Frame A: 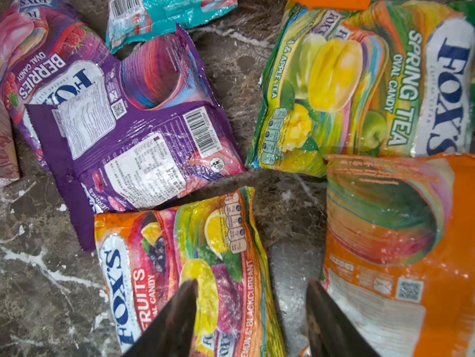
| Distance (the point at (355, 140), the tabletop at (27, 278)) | 0.349 m |
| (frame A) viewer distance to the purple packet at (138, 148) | 0.165 m |
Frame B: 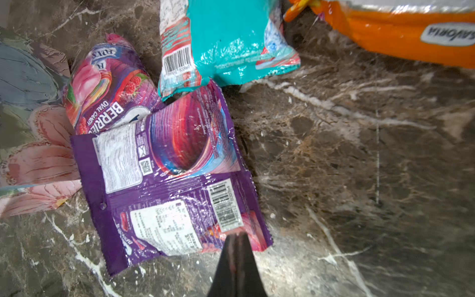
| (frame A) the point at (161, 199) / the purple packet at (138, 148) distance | 0.043 m |
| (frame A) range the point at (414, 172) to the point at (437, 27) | 0.096 m |
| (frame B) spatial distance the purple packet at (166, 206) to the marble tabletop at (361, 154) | 0.146 m |
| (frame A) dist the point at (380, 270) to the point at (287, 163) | 0.082 m |
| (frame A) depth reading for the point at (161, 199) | 0.175 m |
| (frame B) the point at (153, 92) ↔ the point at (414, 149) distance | 0.216 m |
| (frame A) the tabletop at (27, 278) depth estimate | 0.236 m |
